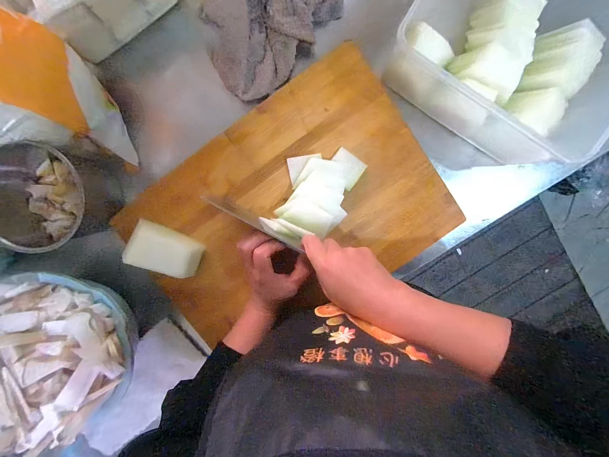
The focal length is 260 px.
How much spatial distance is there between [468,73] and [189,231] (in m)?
0.442

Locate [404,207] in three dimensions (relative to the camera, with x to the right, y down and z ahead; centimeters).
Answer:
(14.9, -3.2, 38.9)

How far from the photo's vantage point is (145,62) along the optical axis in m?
0.390

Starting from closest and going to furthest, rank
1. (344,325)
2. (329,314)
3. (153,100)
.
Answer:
1. (344,325)
2. (329,314)
3. (153,100)

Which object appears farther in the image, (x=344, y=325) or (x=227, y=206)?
(x=227, y=206)

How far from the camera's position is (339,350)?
8.83 inches

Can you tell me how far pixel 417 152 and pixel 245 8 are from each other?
30.0 cm

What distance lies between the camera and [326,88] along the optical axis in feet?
1.210

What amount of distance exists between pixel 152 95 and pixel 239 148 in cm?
17.1

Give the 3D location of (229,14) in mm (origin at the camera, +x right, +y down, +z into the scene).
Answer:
(-97, -278, 340)

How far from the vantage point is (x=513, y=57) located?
33.2 centimetres

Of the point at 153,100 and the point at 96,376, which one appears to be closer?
the point at 96,376

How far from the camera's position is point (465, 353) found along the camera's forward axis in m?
0.234

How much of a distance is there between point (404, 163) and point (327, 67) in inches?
6.81

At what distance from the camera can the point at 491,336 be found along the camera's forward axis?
234 mm

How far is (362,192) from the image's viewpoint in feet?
1.278

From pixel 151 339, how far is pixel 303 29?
20.27 inches

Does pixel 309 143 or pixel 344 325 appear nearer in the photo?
pixel 344 325

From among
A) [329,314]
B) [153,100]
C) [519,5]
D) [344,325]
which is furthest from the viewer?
[153,100]

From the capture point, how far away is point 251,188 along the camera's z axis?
387 mm

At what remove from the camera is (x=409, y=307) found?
10.23 inches

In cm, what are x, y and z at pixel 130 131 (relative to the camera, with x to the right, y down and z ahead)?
(-26.3, -14.6, 39.3)

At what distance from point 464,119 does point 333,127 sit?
7.20 inches
